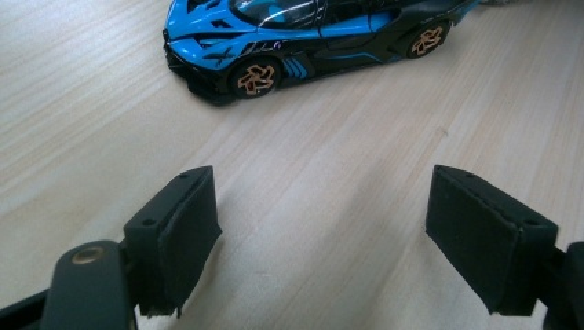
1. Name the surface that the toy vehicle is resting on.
A light wood-grain surface
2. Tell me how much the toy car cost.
I can't tell the toy car's price from this photo.
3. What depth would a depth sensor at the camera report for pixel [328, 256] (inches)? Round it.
About 4 inches
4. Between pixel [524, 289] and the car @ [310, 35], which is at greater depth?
The car @ [310, 35]
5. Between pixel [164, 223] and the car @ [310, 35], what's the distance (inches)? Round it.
About 4 inches
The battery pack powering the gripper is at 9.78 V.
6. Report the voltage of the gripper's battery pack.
9.78 V
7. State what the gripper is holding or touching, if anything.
The gripper isn't holding anything; its jaws are open with nothing between them.
